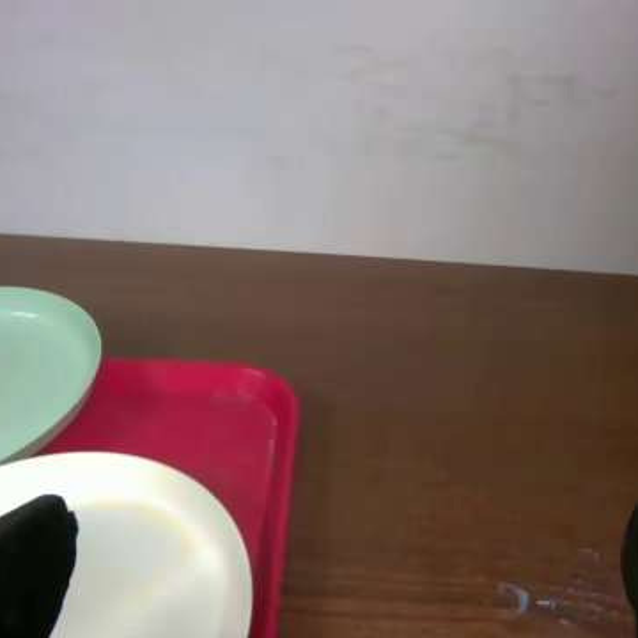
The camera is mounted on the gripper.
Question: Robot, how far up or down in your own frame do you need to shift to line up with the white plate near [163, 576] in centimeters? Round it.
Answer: down by 15 centimetres

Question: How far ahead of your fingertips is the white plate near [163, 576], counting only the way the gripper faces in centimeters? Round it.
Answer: 12 centimetres

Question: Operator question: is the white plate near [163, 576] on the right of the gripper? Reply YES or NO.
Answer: NO

